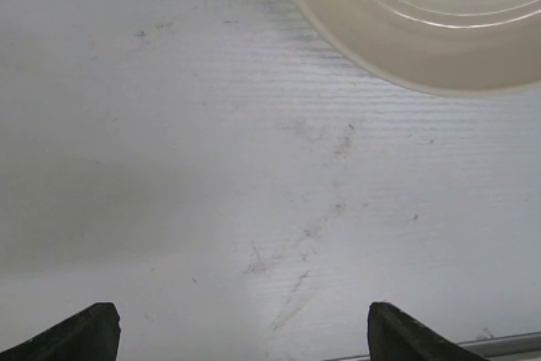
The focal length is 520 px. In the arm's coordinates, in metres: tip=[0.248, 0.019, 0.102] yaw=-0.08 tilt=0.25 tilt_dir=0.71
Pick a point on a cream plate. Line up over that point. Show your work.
Cream plate: at (469, 9)
Where the gripper would land: (206, 153)
Gap right in the image ≈ 0.102 m
Gap up in the image ≈ 0.052 m
Image right, in the arm's axes = (cos(yaw), sin(yaw)) = (cos(-0.08), sin(-0.08)) = (0.997, -0.080)
Image up, in the arm's axes = (-sin(yaw), cos(yaw)) = (0.080, 0.997)
Move = gap right · image right + gap up · image up = 0.102 · (0.997, -0.080) + 0.052 · (0.080, 0.997) = (0.106, 0.044) m
Target = tip + move = (0.248, 0.019) + (0.106, 0.044) = (0.354, 0.063) m
Distance to move = √(0.106² + 0.044²) = 0.115 m
Lined up to begin with (within 0.02 m)? 0.115 ≥ 0.02, so no
